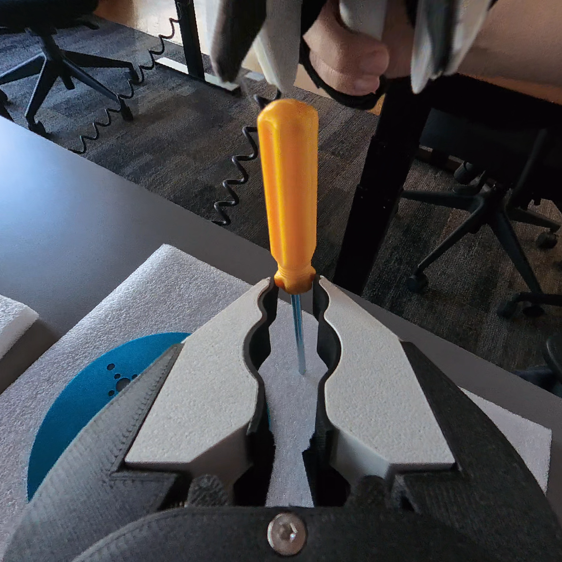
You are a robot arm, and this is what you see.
Comparing how far the foam sheet at (171, 287) and the orange screwdriver at (289, 192) are from the camera, the farther is the foam sheet.
Measured from the camera, the surface at (284, 214) is 11.0 centimetres away.
The depth offset of the surface at (488, 202) relative to the surface at (46, 494) is 100.7 centimetres.
